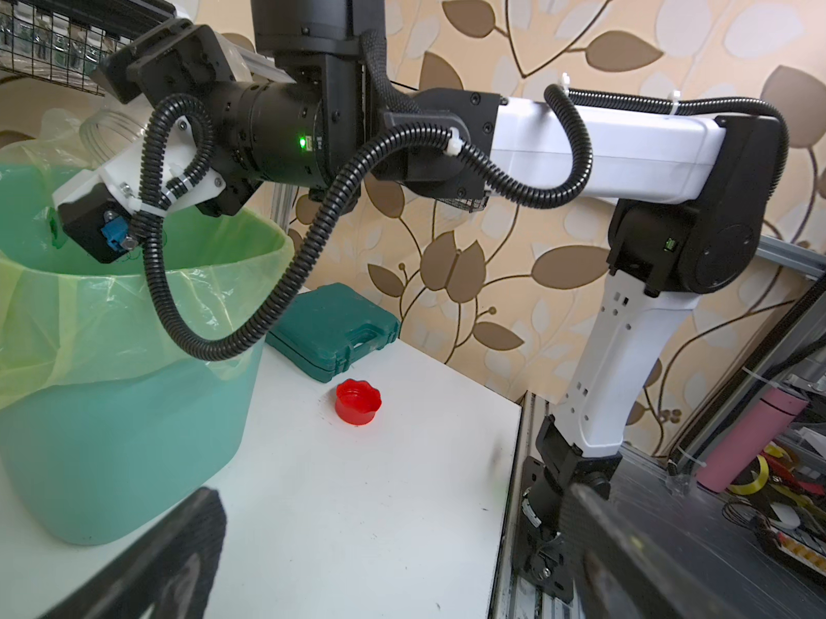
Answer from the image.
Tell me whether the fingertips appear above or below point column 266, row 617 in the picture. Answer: above
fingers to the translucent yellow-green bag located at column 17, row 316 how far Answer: 231 millimetres
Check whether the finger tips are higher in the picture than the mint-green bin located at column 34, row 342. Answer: no
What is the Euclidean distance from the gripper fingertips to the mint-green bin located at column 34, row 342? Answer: 228 millimetres
